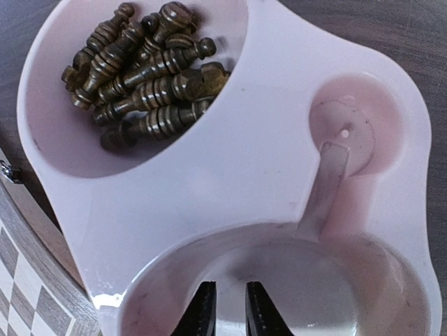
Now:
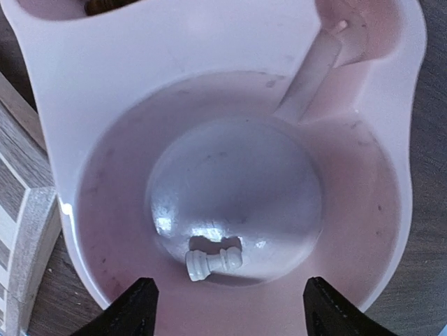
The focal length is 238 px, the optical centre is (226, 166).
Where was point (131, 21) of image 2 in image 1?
[146, 216]
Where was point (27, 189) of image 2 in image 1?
[72, 319]
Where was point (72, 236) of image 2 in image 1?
out of view
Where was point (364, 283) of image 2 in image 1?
out of view
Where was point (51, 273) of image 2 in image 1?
out of view
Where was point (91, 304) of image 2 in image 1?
out of view
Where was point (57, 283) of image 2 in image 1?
out of view
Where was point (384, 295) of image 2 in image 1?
out of view
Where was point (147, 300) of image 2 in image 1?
on the gripper
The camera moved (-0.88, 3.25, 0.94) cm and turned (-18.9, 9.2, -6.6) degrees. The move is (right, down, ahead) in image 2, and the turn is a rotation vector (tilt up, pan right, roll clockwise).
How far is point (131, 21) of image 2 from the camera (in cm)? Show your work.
Match in image 1: (146, 216)
Lens distortion: too large to triangulate
Estimated depth ≈ 5.8 cm
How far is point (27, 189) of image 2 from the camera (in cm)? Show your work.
Match in image 1: (72, 319)
Lens distortion: too large to triangulate
Estimated depth ≈ 9.8 cm
